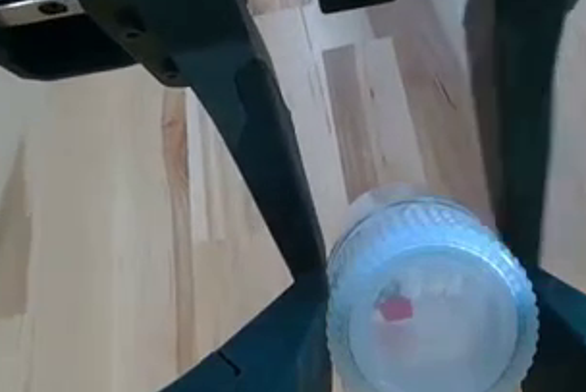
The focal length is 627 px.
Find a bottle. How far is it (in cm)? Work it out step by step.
Pixel: (429, 315)
Opposite edges: (328, 306), (536, 315)
Size in the image = √((536 − 328)² + (315 − 306)²) = 208 px
True size ≈ 3.0 cm
Distance from the camera = focal length × true size / size in the image = 627 × 3.0 / 208 = 9.0 cm
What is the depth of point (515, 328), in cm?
9.0
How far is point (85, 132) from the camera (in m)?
0.380
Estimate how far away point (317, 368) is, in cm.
8.4
